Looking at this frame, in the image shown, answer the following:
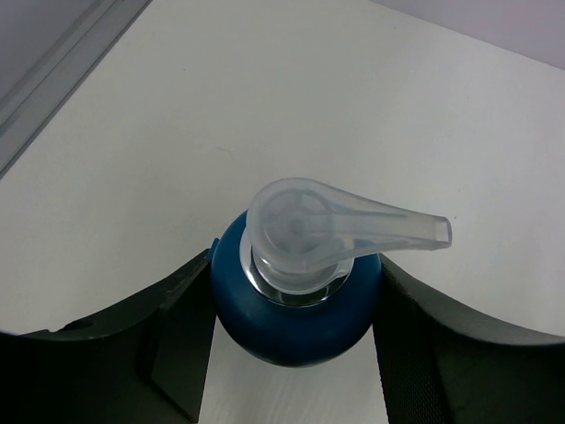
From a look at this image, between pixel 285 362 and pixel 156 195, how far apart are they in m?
0.206

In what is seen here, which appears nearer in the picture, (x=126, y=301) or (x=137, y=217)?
(x=126, y=301)

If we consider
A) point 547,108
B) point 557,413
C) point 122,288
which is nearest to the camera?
point 557,413

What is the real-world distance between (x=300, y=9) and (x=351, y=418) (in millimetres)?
369

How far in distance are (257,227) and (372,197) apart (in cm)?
21.1

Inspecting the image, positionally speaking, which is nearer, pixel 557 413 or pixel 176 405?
pixel 557 413

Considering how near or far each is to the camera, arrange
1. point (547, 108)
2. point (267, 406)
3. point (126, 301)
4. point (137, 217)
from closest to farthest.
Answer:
point (126, 301), point (267, 406), point (137, 217), point (547, 108)

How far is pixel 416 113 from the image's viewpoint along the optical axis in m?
0.321

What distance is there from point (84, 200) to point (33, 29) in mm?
216

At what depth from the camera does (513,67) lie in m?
0.349

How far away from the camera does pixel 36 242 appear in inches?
10.34

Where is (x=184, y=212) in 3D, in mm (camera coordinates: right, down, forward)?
(-75, 0, 276)

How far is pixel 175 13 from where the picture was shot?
0.358 metres

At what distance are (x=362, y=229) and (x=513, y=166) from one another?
28.3 centimetres

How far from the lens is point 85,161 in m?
0.290

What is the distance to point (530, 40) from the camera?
33.9 centimetres

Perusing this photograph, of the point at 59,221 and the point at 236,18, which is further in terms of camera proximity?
the point at 236,18

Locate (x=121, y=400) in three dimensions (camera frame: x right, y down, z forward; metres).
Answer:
(-0.030, 0.036, 0.067)

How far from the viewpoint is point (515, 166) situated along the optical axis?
30.5 centimetres

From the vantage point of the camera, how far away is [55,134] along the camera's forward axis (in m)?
0.298

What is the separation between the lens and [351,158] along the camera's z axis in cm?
30.0

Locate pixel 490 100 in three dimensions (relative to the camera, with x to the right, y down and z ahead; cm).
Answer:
(19.6, -10.5, 33.2)

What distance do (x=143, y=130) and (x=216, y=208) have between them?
0.319 feet
